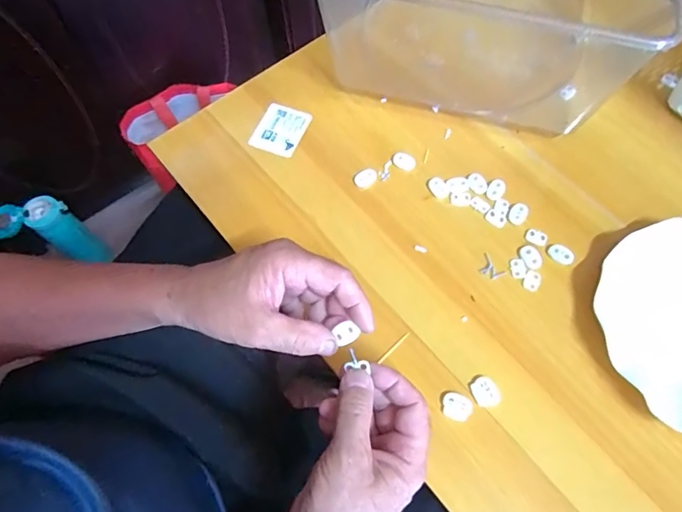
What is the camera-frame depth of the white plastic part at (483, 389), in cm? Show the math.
Edges: (476, 376), (494, 407)
Physical size across the view ≈ 2.9 cm
Size in the image = √((494 − 476)² + (407 − 376)²) = 36 px
Focal length ≈ 460 px
Distance = focal length × physical size ÷ size in the image = 460 × 2.9 ÷ 36 = 37.1 cm
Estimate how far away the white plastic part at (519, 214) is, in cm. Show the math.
Edges: (518, 202), (518, 225)
Physical size across the view ≈ 2.2 cm
Size in the image = 225 − 202 = 23 px
Distance = focal length × physical size ÷ size in the image = 460 × 2.2 ÷ 23 = 44.0 cm
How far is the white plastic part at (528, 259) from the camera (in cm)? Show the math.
Edges: (522, 246), (539, 268)
Physical size across the view ≈ 2.5 cm
Size in the image = √((539 − 522)² + (268 − 246)²) = 28 px
Distance = focal length × physical size ÷ size in the image = 460 × 2.5 ÷ 28 = 41.1 cm
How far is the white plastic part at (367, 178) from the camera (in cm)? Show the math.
Edges: (355, 185), (376, 171)
Physical size across the view ≈ 2.5 cm
Size in the image = √((376 − 355)² + (185 − 171)²) = 25 px
Distance = focal length × physical size ÷ size in the image = 460 × 2.5 ÷ 25 = 46.0 cm
